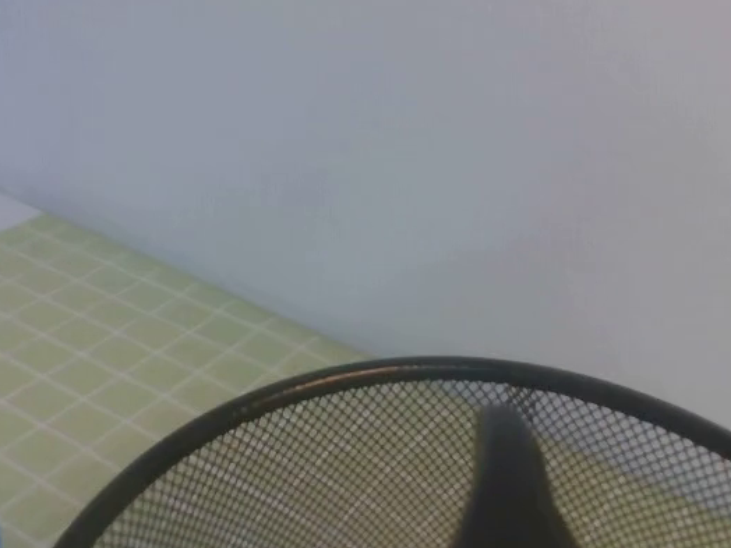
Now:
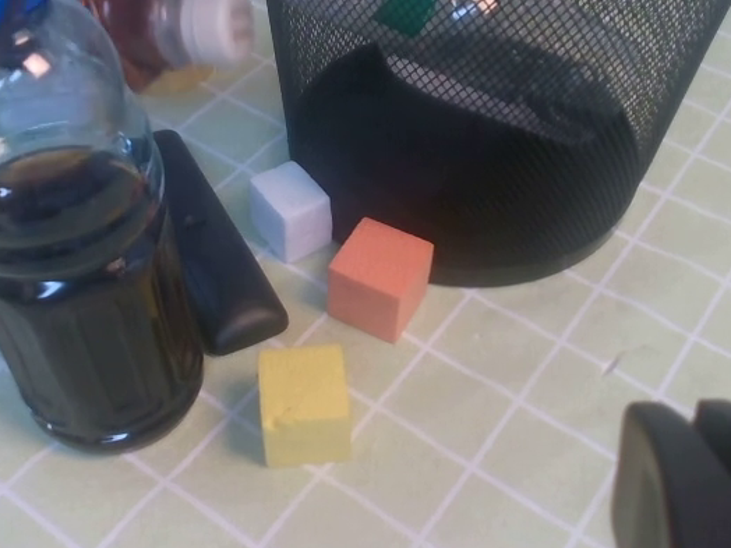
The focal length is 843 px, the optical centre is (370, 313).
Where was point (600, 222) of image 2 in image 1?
out of view
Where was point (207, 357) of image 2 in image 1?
out of view
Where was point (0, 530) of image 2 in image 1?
out of view
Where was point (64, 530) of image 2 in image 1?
out of view
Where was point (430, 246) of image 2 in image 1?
out of view
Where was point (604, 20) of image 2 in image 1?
out of view
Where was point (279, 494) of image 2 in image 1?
out of view
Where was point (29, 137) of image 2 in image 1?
out of view
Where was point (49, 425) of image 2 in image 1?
out of view
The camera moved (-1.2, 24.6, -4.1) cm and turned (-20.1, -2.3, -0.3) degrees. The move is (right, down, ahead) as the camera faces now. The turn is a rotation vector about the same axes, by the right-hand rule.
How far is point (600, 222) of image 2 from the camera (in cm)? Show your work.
Same point in image 1: out of view, so can't triangulate
Depth by eye: about 40.4 cm
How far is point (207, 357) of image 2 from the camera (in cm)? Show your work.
Same point in image 1: out of view, so can't triangulate
Depth by eye: about 37.4 cm
